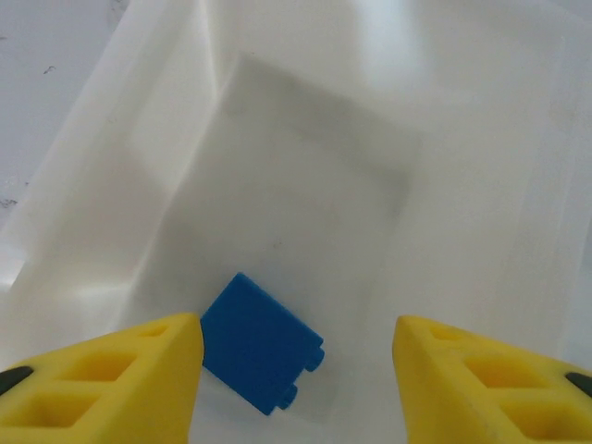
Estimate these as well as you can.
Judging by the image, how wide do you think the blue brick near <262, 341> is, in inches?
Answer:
1.5 inches.
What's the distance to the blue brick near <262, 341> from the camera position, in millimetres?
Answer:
124 millimetres.
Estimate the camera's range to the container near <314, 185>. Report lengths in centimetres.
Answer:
16.9 centimetres.
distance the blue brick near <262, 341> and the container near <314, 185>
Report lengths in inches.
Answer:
3.0 inches.
